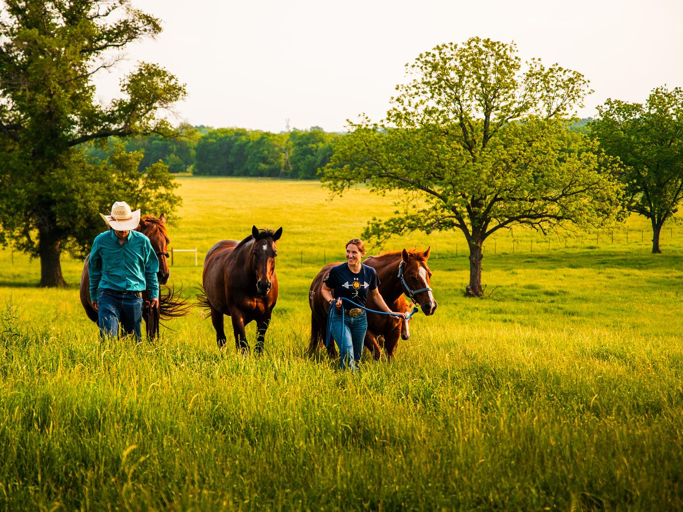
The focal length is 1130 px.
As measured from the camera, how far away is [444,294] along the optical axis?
56.8 meters

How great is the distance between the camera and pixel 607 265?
73.3 metres

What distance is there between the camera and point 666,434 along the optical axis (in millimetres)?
9883

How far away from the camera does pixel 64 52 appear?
50.5 meters

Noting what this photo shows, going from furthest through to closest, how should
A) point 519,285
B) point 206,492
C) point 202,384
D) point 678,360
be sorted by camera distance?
point 519,285 → point 678,360 → point 202,384 → point 206,492

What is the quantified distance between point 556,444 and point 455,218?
4401 centimetres

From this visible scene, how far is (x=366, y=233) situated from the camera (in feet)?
171

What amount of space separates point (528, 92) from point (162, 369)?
40.9m

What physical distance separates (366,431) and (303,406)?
0.93 metres

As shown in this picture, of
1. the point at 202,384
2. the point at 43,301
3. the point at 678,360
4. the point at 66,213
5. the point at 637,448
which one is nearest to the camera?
the point at 637,448

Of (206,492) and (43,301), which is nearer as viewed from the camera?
(206,492)

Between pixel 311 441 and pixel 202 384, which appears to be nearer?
pixel 311 441

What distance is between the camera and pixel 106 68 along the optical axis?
177 ft

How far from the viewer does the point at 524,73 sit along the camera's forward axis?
50741mm

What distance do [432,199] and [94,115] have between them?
17.9 metres

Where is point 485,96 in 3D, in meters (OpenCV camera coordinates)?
(6.51, -7.21, 51.17)

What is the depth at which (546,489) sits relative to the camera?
813cm

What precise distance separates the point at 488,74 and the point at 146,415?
42650 millimetres

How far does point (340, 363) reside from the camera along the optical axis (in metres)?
15.0

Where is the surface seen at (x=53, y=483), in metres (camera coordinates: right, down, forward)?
(-2.06, 1.63, 8.10)

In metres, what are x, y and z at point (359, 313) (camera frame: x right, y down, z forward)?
(0.24, 0.76, 15.06)

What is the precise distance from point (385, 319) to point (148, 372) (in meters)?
5.36

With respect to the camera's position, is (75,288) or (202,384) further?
(75,288)
